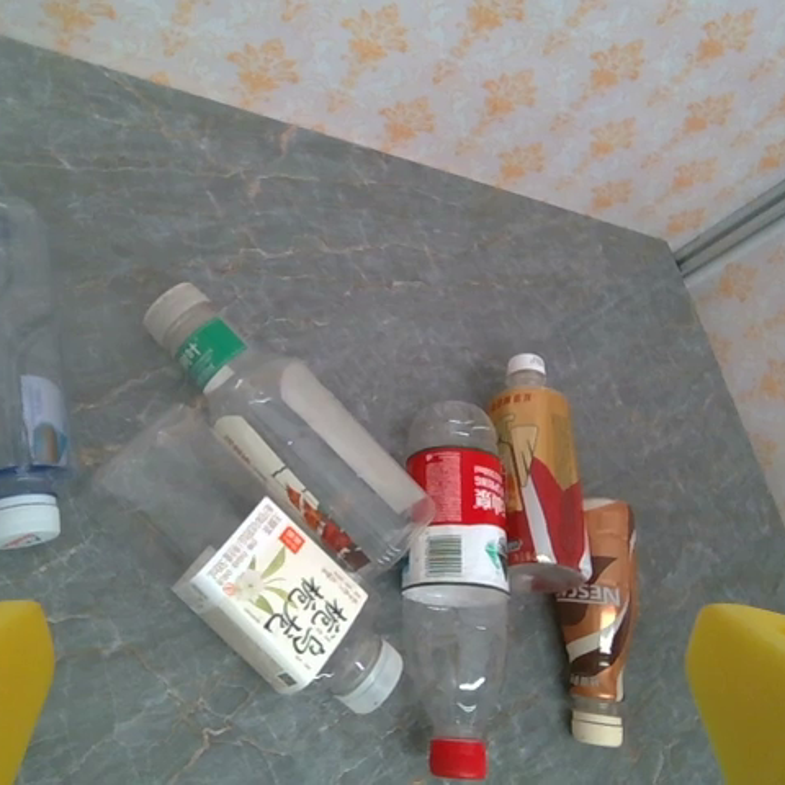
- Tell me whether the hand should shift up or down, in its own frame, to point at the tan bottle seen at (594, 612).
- Go down.
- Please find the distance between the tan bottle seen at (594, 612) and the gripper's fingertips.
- Distance is 0.400 meters.
